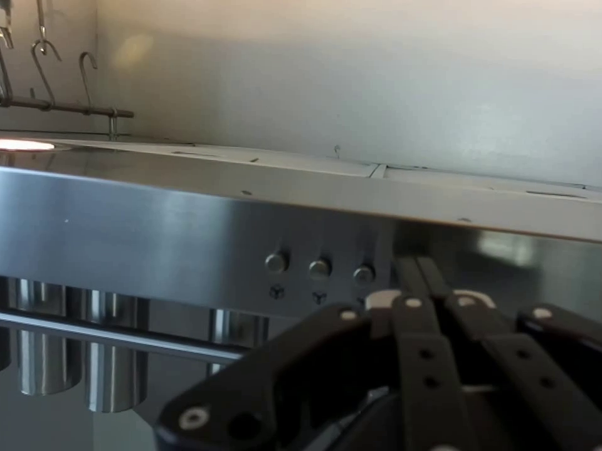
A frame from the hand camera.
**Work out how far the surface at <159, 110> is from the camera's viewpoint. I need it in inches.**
Approximately 29.5in.

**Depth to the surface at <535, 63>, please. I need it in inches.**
Approximately 25.0in.

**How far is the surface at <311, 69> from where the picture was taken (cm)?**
Approximately 69.5cm.

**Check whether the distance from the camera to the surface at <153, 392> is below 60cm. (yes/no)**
Yes.

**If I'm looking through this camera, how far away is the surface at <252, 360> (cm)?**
Approximately 10.2cm.

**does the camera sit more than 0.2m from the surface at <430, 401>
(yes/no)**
No.

